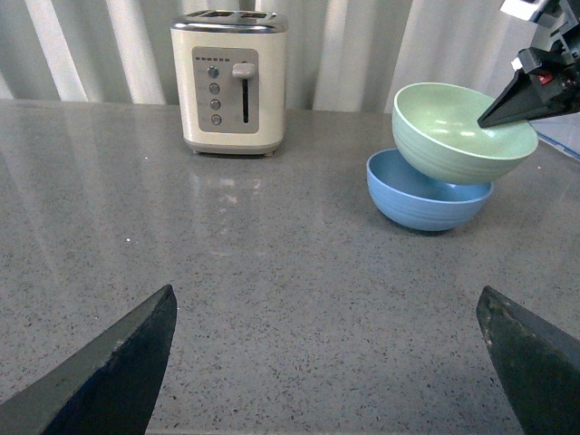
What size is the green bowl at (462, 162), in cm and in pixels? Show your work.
Actual size ≈ 12.1 cm
Edge pixels: (393, 114), (524, 158)
Size in pixels = √((524 - 393)² + (158 - 114)²) = 138 px
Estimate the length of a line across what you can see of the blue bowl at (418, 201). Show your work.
Actual size ≈ 11.4 cm
Edge pixels: (367, 175), (475, 214)
Size in pixels = √((475 - 367)² + (214 - 175)²) = 115 px
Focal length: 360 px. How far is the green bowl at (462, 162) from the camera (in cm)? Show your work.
Depth = focal length · actual size / size in pixels = 360 · 12.1 / 138 = 31.6 cm
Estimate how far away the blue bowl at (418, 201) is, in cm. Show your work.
Depth = focal length · actual size / size in pixels = 360 · 11.4 / 115 = 35.7 cm
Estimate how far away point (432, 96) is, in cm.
40.5
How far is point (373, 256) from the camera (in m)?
0.36
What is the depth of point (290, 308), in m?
0.29
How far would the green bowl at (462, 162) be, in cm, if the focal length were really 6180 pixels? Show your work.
Depth = focal length · actual size / size in pixels = 6180 · 12.1 / 138 = 541.9 cm
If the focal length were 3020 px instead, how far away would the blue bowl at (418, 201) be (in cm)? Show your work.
Depth = focal length · actual size / size in pixels = 3020 · 11.4 / 115 = 299.4 cm
